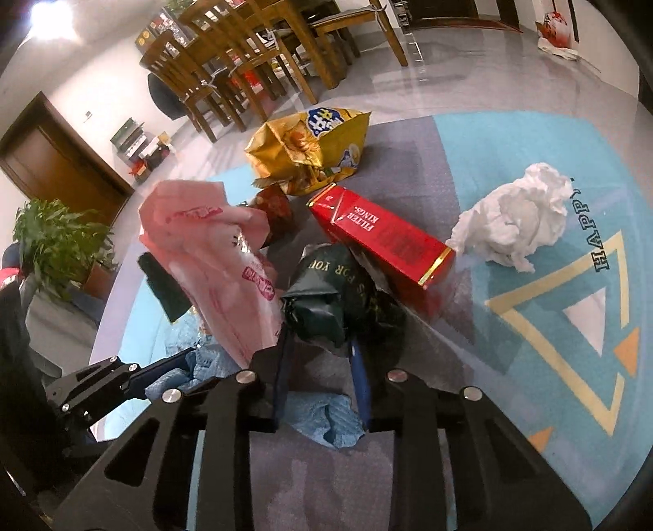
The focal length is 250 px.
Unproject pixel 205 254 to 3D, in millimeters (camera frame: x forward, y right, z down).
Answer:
(121, -63, -6)

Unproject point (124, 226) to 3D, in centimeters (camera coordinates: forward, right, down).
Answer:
(202.3, -214.3, -41.1)

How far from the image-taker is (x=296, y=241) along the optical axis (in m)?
0.212

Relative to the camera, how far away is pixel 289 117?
0.607ft

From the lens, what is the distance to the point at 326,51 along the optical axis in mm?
1105

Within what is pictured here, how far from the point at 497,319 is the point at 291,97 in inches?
71.56

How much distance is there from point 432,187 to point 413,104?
92.1 centimetres

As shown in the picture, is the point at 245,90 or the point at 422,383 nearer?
the point at 422,383

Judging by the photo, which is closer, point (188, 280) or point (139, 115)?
point (188, 280)

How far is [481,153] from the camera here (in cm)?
17.9

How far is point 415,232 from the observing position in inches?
4.45

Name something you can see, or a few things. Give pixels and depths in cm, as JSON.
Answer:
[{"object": "red carton", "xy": [384, 237], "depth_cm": 11.8}, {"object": "crumpled dark green wrapper", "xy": [323, 294], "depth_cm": 10.8}, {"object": "round turquoise rug", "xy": [531, 286], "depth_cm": 11.4}, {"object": "yellow snack bag", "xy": [310, 151], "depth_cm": 18.2}, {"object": "white paper wad", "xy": [514, 221], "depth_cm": 10.3}]

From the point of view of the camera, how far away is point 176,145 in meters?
2.443

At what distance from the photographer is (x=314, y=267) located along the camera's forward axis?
0.116 metres

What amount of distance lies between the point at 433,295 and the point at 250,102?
158.9cm

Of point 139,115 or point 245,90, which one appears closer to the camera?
point 245,90

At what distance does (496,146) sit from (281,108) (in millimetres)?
1558

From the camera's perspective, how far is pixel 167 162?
2.223 m
